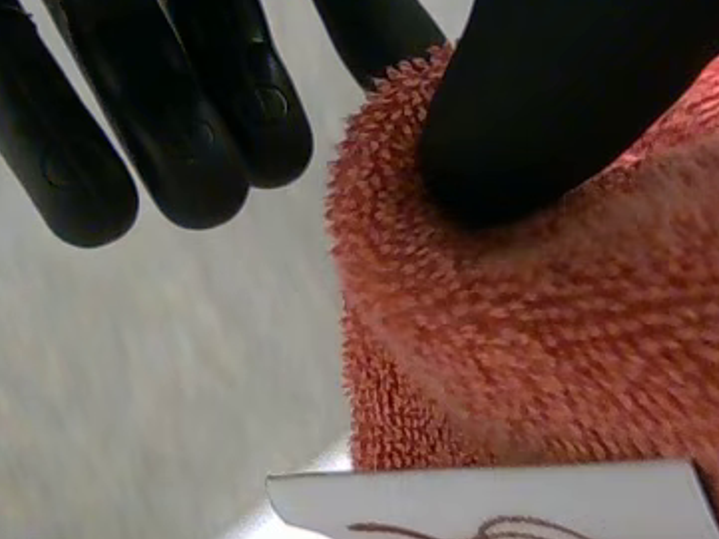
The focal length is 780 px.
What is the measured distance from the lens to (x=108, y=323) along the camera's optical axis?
641mm

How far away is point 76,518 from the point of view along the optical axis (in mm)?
646

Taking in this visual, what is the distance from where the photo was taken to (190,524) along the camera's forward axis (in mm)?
687

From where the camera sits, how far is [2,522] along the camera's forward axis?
24.52 inches

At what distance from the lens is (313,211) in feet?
2.323

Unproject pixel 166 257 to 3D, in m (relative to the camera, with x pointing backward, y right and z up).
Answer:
(-0.655, -0.165, 0.010)

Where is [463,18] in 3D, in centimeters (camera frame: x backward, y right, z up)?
(-74.9, 9.8, 24.1)

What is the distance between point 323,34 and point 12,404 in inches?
16.32

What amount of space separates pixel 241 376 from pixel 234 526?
136 millimetres

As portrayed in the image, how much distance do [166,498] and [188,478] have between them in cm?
2.5

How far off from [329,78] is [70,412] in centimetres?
36.8

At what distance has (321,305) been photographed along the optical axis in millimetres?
719

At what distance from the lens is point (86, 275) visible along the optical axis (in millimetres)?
630

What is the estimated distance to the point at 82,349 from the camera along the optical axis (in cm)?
63.5

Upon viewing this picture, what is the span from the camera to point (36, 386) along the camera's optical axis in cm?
62.3

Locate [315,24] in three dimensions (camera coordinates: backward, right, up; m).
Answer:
(-0.691, -0.040, 0.220)
